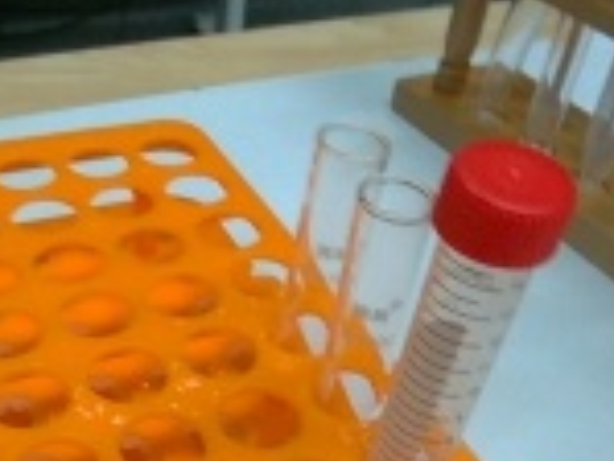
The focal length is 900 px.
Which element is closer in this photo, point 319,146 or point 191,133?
point 319,146

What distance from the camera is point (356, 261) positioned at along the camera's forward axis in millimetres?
176

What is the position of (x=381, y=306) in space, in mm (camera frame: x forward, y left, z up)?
(179, -14, -15)

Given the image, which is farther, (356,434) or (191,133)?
(191,133)

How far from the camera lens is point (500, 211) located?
0.453 ft

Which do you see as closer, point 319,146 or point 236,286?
point 319,146

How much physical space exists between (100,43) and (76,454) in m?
1.840

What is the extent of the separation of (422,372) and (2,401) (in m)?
0.091

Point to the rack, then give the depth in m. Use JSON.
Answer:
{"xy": [72, 454], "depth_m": 0.177}

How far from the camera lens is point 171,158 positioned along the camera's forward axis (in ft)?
1.020

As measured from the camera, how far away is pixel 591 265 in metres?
0.348

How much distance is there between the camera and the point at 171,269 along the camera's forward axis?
23.0cm

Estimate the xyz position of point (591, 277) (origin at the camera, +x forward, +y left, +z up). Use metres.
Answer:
(0.341, -0.105, -0.018)

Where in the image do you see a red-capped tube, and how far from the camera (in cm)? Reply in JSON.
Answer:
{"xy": [463, 314], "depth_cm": 15.3}

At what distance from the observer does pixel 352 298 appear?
181mm

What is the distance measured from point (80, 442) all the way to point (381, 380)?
0.210ft

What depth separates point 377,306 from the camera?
0.179 meters

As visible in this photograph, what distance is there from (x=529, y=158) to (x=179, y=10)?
204.9 centimetres

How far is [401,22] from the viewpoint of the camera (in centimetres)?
58.2
